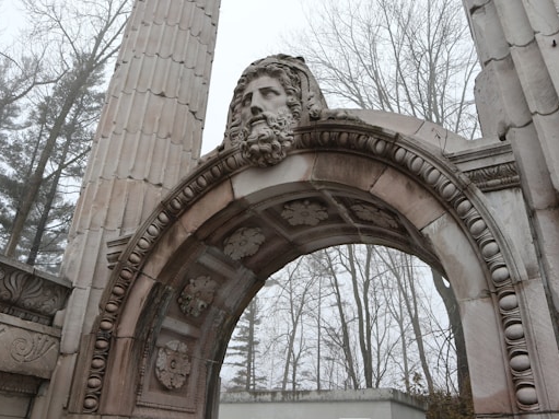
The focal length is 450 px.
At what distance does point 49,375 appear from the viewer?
4187 millimetres

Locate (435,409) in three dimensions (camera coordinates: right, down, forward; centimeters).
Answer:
(383, 490, 1100)

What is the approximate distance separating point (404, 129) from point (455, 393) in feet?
35.5

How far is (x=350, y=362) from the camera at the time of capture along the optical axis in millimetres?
15521

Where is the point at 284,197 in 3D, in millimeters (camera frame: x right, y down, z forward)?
(49, -109, 4059)

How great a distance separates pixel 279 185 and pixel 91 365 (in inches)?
89.1

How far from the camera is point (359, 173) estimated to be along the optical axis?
11.6 ft

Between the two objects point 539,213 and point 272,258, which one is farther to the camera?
point 272,258

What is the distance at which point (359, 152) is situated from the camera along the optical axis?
3558 mm

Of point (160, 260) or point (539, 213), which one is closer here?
point (539, 213)

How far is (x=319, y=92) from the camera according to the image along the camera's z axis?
4184mm

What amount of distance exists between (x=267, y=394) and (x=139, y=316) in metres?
9.29

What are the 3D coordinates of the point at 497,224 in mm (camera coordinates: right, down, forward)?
(1319, 93, 2726)

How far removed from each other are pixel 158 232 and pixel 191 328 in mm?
1155

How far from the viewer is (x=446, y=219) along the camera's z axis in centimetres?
301

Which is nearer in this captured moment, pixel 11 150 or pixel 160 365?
pixel 160 365

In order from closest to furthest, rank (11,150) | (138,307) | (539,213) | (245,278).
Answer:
(539,213) → (138,307) → (245,278) → (11,150)

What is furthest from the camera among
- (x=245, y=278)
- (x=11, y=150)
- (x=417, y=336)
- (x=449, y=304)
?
(x=417, y=336)

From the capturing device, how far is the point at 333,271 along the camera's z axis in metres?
17.3

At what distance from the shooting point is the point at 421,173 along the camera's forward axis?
3154mm

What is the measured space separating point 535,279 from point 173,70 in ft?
16.8

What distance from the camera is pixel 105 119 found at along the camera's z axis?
571 cm

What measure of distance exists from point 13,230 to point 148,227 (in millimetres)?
5050
